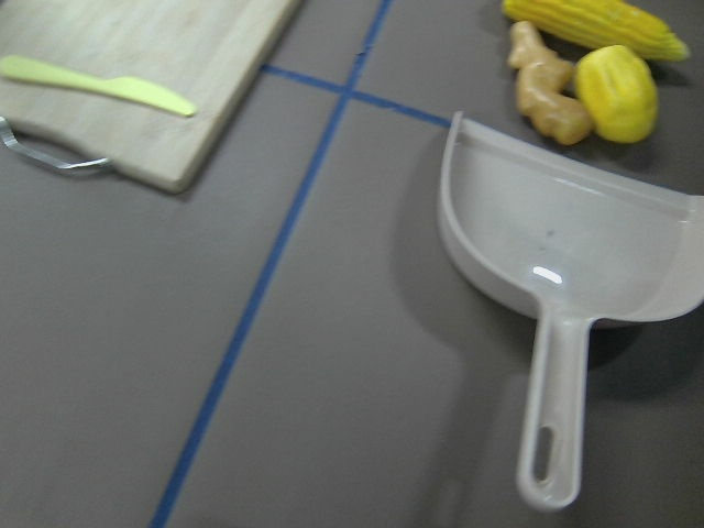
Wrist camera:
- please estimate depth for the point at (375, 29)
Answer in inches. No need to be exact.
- Approx. 20 inches.
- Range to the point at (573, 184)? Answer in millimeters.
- Approx. 449 millimeters.
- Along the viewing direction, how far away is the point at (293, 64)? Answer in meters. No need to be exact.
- Approx. 0.48 meters.
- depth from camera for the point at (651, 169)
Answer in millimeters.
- Approx. 462 millimeters.
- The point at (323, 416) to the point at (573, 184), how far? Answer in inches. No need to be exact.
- Approx. 11 inches.
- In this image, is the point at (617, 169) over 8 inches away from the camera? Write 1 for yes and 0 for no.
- 1
